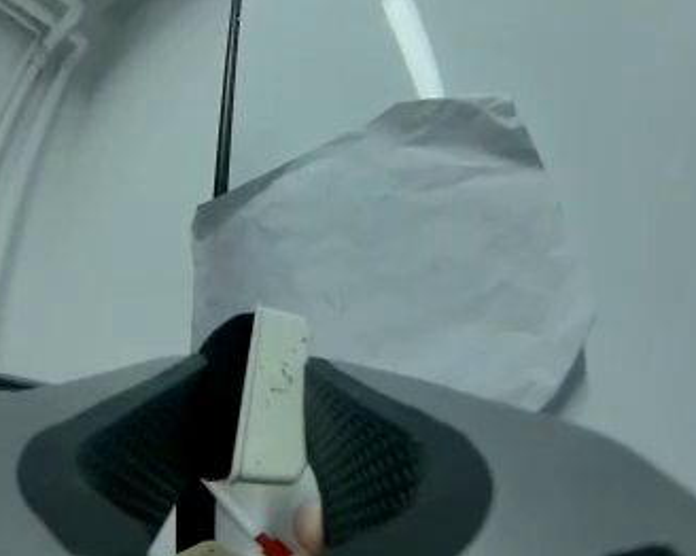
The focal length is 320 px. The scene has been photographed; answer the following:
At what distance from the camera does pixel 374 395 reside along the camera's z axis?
8.8 centimetres

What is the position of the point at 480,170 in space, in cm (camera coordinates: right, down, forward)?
(8.3, -6.1, 19.0)

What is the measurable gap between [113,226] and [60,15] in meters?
1.618

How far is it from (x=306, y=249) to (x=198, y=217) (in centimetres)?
12.9

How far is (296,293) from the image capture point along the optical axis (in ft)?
0.814

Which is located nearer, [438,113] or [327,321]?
[438,113]

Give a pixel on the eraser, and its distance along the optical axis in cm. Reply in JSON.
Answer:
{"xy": [268, 402], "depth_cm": 10.8}

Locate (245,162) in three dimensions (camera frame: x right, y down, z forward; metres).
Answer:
(-0.102, -0.117, 0.300)

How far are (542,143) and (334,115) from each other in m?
0.167

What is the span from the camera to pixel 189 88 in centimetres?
92.4

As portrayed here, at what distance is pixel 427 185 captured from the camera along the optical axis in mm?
206

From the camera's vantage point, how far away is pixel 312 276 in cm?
24.2

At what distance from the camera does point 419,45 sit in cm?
24.1

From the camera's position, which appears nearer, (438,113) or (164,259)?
(438,113)

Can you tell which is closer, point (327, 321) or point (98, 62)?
point (327, 321)

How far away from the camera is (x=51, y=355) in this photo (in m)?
0.960

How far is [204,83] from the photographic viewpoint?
2.914 ft

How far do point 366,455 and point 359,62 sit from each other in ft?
0.994
